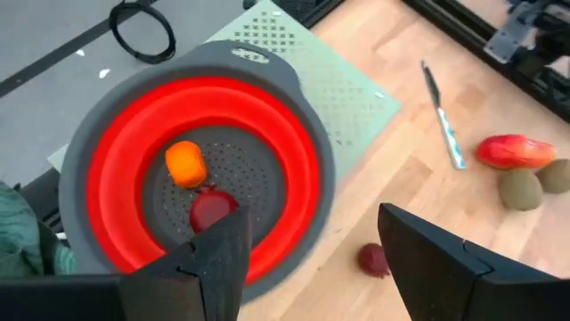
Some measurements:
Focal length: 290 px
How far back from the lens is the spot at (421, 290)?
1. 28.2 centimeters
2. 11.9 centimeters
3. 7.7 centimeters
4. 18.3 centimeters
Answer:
3
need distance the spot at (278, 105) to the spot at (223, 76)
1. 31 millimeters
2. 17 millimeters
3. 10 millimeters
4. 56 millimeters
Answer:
4
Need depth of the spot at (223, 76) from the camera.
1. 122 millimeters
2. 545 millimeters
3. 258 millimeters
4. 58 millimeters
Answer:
3
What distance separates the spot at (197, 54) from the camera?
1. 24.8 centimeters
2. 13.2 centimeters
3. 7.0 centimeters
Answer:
1
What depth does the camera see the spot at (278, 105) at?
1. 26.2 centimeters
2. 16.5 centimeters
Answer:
1
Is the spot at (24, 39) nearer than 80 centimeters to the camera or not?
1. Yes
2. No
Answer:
2
